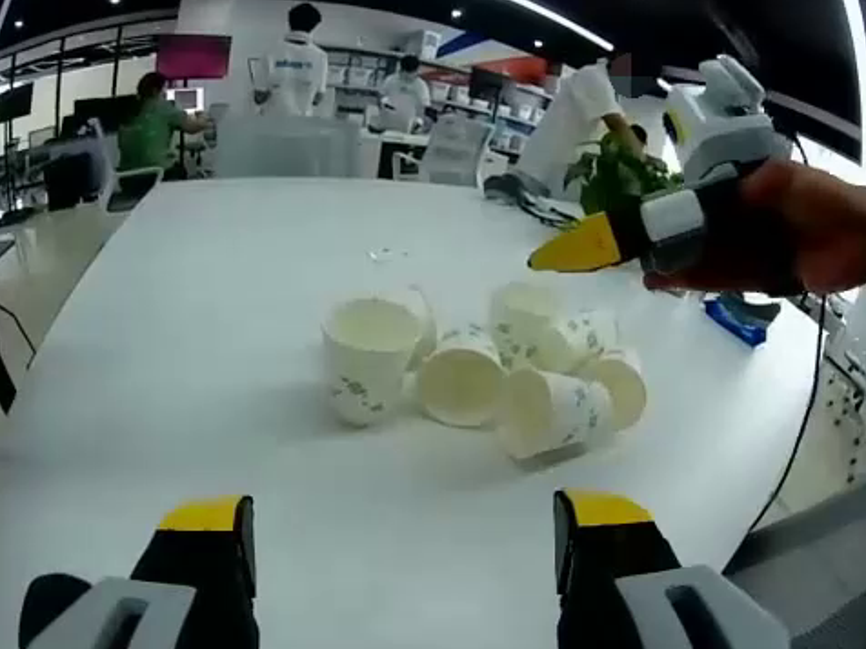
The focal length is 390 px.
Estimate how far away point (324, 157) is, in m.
1.059
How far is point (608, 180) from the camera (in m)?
0.732
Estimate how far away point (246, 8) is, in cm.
304.7
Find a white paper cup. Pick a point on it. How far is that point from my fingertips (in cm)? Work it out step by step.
Where the fingertips would meet: pixel (395, 467), depth ≈ 12.4 cm
White paper cup: pixel (370, 333), depth ≈ 30.0 cm
Ahead = object depth - fingertip depth = 30.0 - 12.4 = 17.6 cm
Right of the fingertips ≈ -2.3 cm
Down from the fingertips ≈ -3.9 cm
Distance = sqrt(ahead^2 + right^2 + down^2) = sqrt(17.6^2 + (-2.3)^2 + (-3.9)^2) = 18.2 cm
